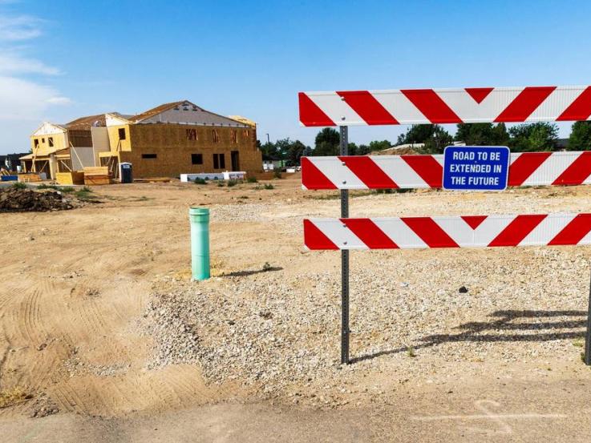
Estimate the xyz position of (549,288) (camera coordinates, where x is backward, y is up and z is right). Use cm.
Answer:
(-603, -89, 337)

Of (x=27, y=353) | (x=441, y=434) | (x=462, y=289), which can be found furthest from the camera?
(x=462, y=289)

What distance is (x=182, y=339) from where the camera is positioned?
15.9ft

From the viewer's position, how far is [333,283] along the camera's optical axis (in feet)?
21.7

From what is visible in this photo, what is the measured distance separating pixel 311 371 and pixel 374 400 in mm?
700

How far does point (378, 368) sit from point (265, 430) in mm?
1267

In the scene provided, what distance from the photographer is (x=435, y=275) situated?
679cm

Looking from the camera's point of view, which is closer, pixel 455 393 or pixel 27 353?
pixel 455 393

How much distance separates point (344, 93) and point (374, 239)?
4.18ft

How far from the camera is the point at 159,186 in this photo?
112ft

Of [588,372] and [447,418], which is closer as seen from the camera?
[447,418]

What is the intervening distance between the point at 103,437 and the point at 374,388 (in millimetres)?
2034

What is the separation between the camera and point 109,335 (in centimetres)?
519

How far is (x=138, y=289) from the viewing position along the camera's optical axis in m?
6.87

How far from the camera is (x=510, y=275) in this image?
6718mm

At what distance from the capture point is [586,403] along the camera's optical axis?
10.9 feet

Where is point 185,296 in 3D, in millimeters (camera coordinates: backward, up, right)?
(-6349, -1020, -1499)

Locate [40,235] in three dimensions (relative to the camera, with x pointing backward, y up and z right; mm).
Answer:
(-12220, -356, -6650)

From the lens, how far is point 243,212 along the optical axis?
1662cm

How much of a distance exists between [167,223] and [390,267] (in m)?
8.66

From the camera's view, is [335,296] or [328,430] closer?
[328,430]

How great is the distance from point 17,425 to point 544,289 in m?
5.93

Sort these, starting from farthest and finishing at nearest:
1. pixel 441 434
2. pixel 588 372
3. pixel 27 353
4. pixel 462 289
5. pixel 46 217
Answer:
pixel 46 217, pixel 462 289, pixel 27 353, pixel 588 372, pixel 441 434
